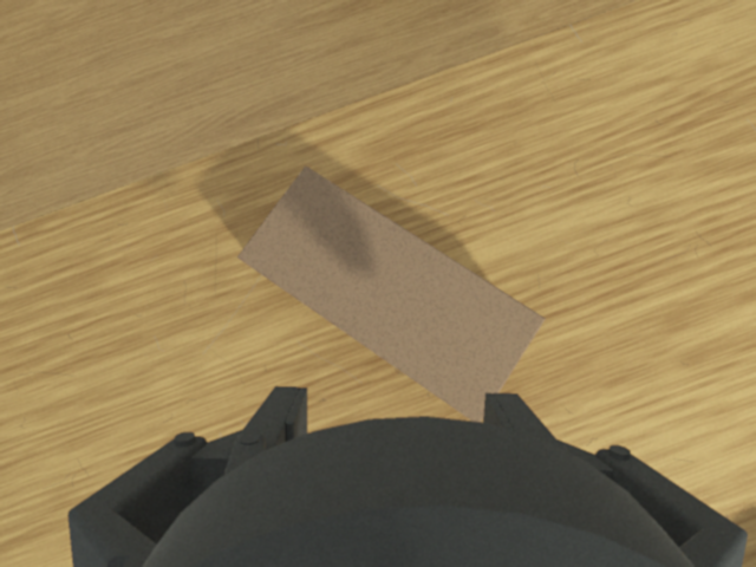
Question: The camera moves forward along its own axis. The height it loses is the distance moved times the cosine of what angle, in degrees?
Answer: approximately 11 degrees

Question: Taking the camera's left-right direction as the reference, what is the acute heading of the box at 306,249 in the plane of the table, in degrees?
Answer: approximately 35 degrees

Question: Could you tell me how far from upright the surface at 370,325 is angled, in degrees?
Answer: approximately 90 degrees

